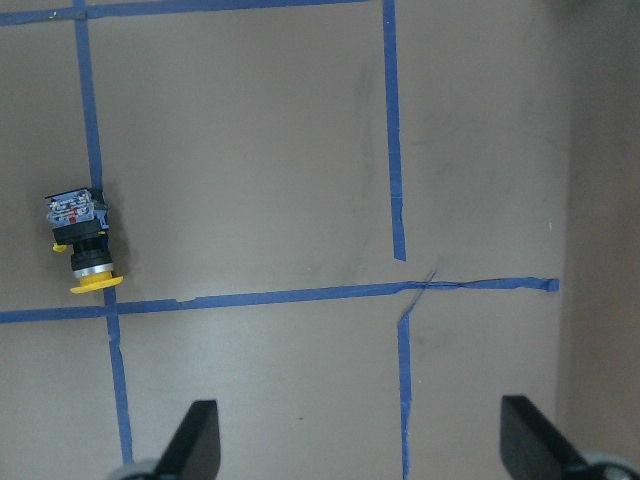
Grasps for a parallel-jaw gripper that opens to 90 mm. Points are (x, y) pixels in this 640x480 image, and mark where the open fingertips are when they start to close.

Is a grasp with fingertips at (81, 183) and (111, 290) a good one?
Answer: Yes

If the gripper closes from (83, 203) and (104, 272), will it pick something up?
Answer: No

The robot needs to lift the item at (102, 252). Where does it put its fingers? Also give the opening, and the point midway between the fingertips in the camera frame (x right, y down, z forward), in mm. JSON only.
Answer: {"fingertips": [[76, 184], [111, 290]], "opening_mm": 90, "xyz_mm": [-187, 1, 373]}

